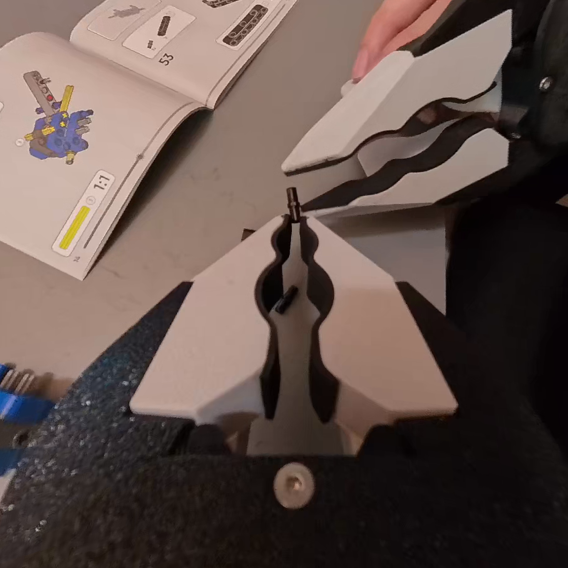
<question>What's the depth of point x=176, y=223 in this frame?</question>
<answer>around 18.4 cm</answer>
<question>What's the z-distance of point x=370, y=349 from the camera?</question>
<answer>around 7.8 cm</answer>
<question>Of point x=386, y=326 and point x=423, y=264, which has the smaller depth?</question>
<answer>point x=386, y=326</answer>
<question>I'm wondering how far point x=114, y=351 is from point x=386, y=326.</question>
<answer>around 6.4 cm</answer>
